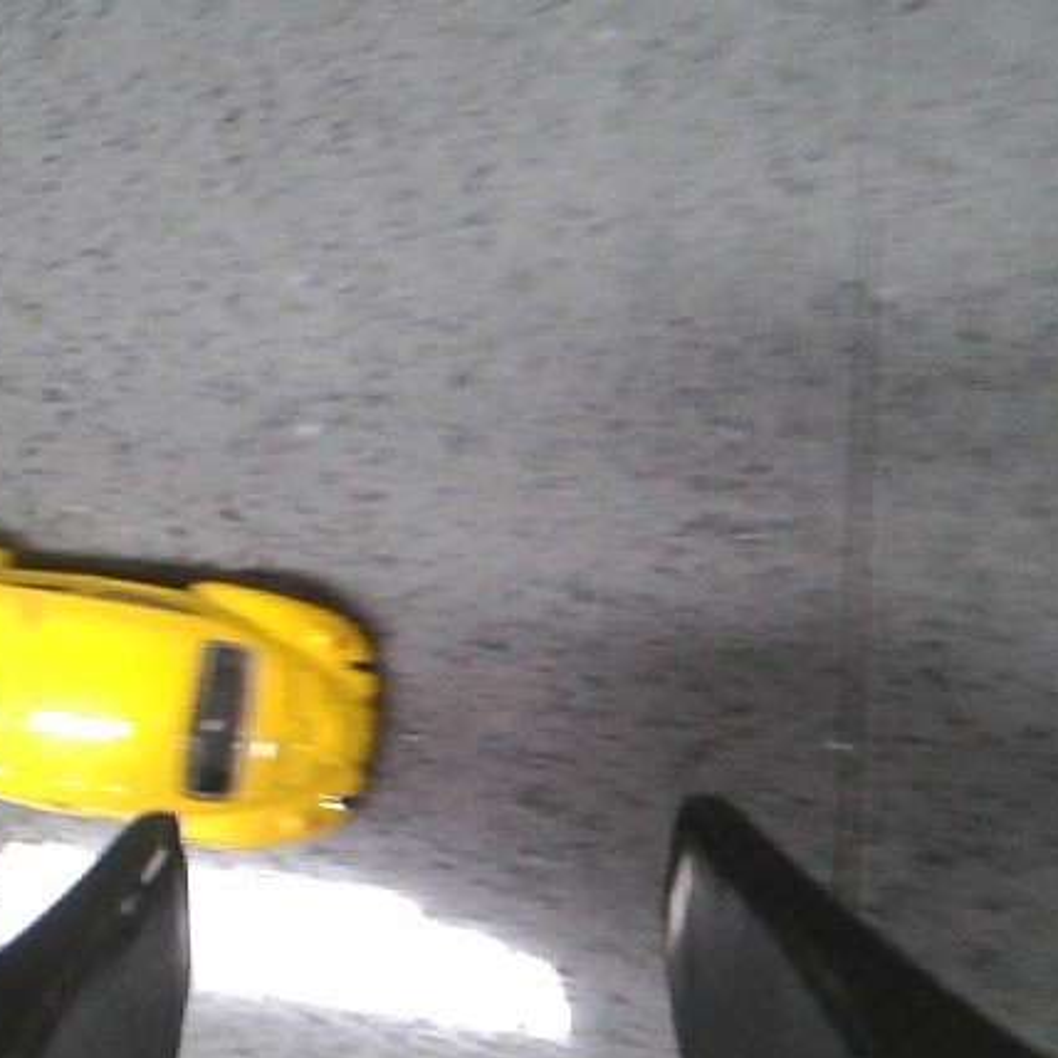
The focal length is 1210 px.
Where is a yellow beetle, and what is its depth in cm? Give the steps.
Location: (216, 703)
Opposite edges: (70, 813), (110, 579)
Span in pixels = sqrt((110 - 70)^2 + (813 - 579)^2) = 237 px
Actual span ≈ 4.1 cm
Distance from the camera = focal length * actual span / span in pixels = 1210 * 4.1 / 237 = 20.9 cm
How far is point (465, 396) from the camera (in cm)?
23.8
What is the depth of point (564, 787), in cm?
22.6
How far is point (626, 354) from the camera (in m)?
0.23
